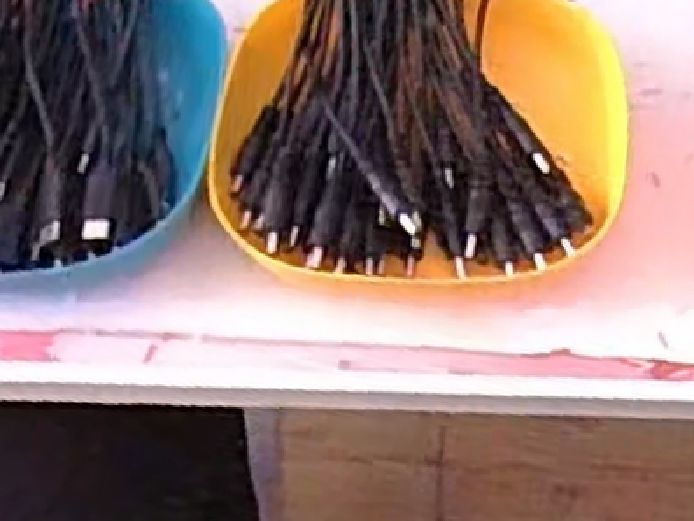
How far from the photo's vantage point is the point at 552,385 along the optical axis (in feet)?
1.35

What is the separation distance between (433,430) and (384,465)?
4.4cm

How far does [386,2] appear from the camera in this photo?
0.46 m

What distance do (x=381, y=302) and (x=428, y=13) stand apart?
11.3cm

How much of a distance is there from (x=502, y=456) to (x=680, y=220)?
1.721 feet

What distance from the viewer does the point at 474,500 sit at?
939mm

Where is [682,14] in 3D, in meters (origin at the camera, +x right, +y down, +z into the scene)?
(0.136, -0.100, 0.498)

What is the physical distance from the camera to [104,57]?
1.546 feet

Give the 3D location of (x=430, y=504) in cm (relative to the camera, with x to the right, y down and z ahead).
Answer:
(6.2, 17.7, 94.0)

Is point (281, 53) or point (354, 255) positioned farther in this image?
point (281, 53)

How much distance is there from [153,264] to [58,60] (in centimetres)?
9.0

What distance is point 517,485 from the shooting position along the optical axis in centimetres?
93.8

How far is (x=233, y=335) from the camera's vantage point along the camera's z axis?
0.43 meters

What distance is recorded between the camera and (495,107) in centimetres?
45.0

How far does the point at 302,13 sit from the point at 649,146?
0.449 ft

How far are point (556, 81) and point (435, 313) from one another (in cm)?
10.2

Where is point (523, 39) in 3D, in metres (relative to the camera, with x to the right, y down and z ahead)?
(0.065, -0.082, 0.462)

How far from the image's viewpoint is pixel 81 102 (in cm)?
45.9

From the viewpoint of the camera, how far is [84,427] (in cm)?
45.7
